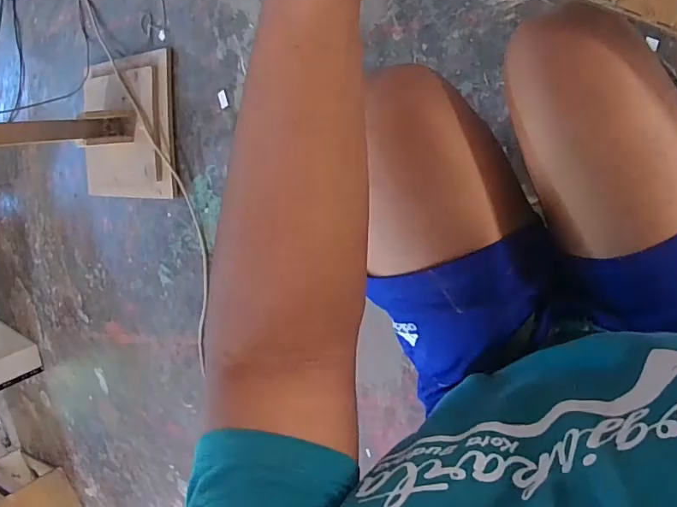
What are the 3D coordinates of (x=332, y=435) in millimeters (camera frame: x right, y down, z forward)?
(-8, 116, 323)

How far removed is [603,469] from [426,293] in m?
0.273

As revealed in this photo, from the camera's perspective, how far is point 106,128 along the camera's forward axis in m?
1.072

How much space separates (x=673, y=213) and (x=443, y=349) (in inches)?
10.01

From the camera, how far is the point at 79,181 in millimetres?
1292

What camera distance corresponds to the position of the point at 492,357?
0.491 m

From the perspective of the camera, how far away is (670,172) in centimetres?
35.5

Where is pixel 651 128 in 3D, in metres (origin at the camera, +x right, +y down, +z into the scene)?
(0.239, -0.092, 0.345)

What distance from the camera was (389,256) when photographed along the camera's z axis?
483 millimetres

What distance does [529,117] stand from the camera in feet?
1.309

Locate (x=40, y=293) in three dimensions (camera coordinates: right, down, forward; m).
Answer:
(-1.020, 0.171, 1.582)

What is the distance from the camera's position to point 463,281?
18.92 inches

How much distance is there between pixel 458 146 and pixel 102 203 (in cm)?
107.5

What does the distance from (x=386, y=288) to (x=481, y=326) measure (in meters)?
0.098

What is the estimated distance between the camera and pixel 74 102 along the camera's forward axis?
126.7cm

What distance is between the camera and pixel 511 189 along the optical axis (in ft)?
1.578
